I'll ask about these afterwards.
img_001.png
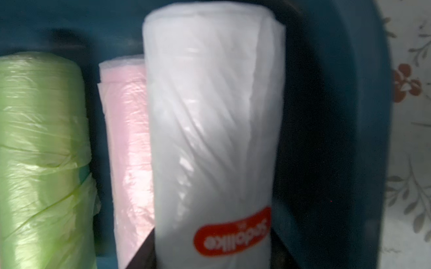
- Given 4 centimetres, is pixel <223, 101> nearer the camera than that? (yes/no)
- No.
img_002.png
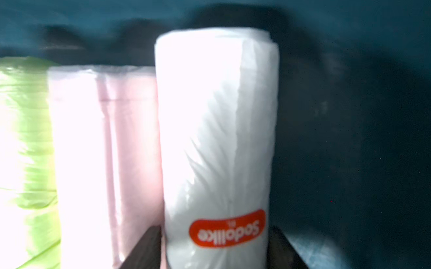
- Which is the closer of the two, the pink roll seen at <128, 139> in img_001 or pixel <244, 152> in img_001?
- Pixel <244, 152> in img_001.
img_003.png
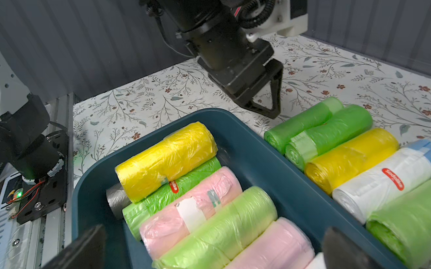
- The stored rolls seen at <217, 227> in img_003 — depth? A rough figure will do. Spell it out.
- Twenty-five centimetres.
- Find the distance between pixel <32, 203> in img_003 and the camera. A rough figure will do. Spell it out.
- Thirty-seven centimetres.
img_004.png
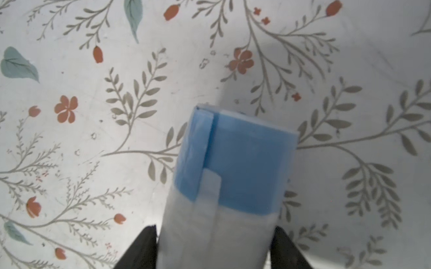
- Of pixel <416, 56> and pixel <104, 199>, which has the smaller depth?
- Pixel <416, 56>.
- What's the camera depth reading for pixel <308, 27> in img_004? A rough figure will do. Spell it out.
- Ten centimetres.
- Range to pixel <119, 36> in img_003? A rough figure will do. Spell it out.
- Sixty-six centimetres.
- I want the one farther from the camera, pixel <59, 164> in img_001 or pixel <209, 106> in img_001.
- Pixel <59, 164> in img_001.
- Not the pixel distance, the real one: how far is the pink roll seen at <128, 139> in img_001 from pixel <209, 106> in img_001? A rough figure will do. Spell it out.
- Six centimetres.
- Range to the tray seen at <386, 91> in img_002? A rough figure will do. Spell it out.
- Eight centimetres.
